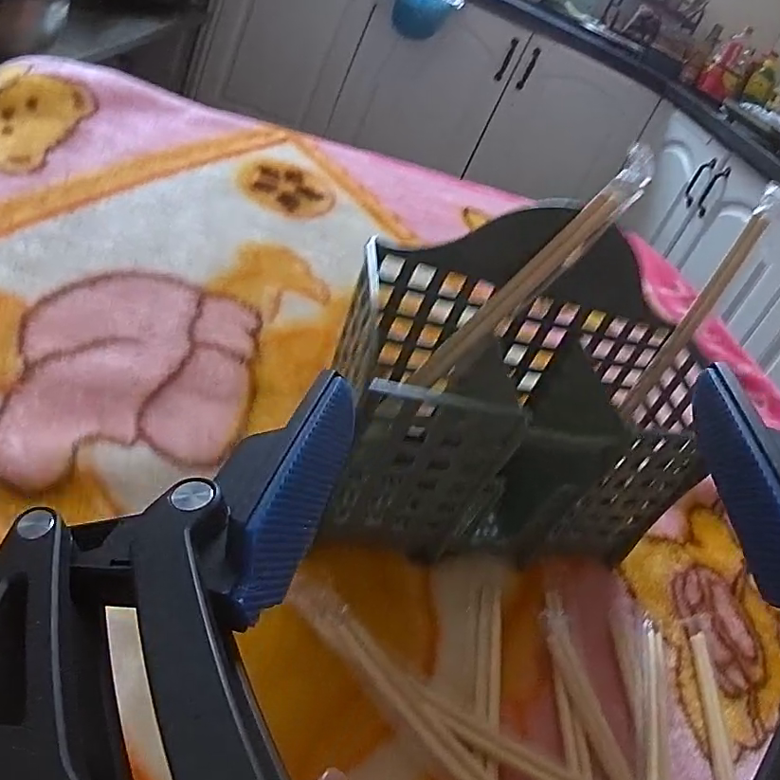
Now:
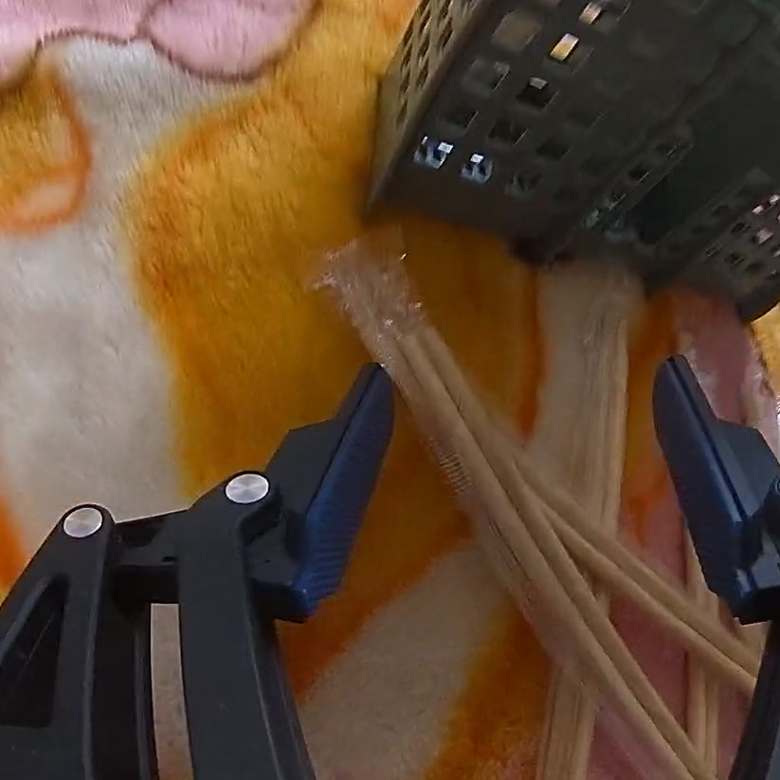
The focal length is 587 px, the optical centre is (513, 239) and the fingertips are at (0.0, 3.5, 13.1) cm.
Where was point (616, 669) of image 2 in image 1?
out of view
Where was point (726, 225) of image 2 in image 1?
[559, 516]
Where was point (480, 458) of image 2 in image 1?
[394, 692]
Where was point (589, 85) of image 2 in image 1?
[436, 448]
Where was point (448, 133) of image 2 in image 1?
[352, 485]
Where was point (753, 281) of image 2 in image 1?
[606, 539]
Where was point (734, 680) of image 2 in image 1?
out of view
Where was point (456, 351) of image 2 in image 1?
[373, 630]
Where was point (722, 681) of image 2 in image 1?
out of view
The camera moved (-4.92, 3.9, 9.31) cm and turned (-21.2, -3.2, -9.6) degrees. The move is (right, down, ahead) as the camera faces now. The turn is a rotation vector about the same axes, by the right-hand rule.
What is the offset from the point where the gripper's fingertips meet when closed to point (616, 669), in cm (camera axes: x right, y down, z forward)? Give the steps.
Match in image 1: out of view, so can't triangulate
Estimated depth: about 11.5 cm
Right of the camera: about 2.6 cm
Down from the camera: about 10.7 cm
Offset = (right, down, depth) - fingertips = (2.6, 10.7, 11.5) - (0.0, 3.5, 13.1) = (2.6, 7.2, -1.6) cm
Between the fingers? no
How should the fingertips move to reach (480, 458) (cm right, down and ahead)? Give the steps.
Match in image 1: (394, 692)
Lens distortion: too large to triangulate
Estimated depth: about 13.2 cm
Right of the camera: about -0.8 cm
Down from the camera: about 5.2 cm
Offset = (right, down, depth) - fingertips = (-0.8, 5.2, 13.2) - (0.0, 3.5, 13.1) = (-0.8, 1.7, 0.1) cm
Between the fingers? maybe
